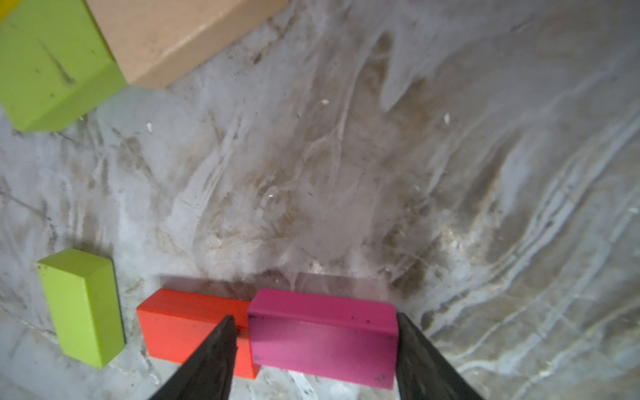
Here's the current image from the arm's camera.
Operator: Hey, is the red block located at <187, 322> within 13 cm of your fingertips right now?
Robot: yes
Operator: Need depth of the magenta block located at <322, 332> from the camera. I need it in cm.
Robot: Estimated at 8.7 cm.
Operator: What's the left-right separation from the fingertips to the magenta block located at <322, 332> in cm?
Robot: Estimate: 0.2 cm to the right.
